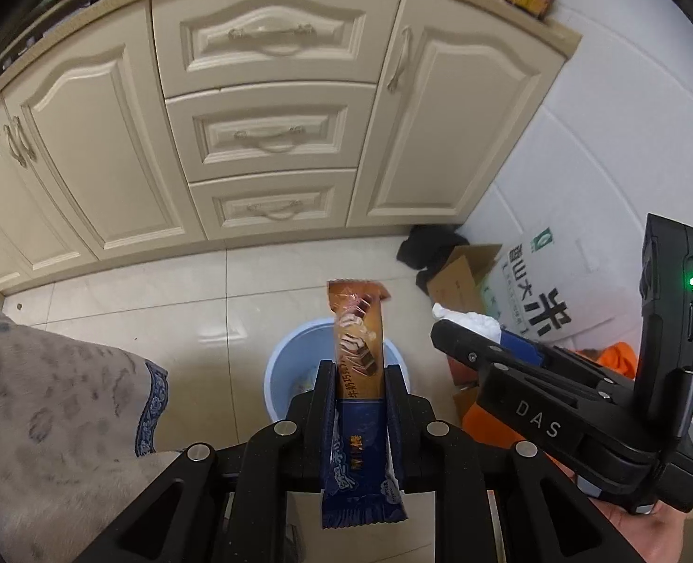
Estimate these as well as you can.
The estimated depth of pixel 256,60 from the camera is 0.36 meters.
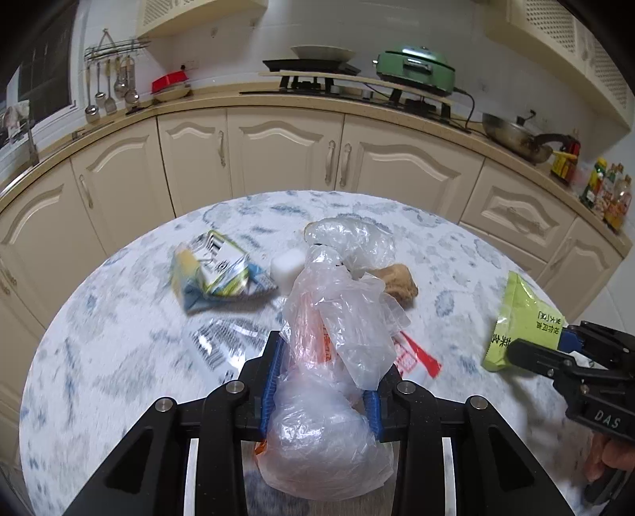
The estimated depth of pixel 494,166 from the camera is 0.51 meters.
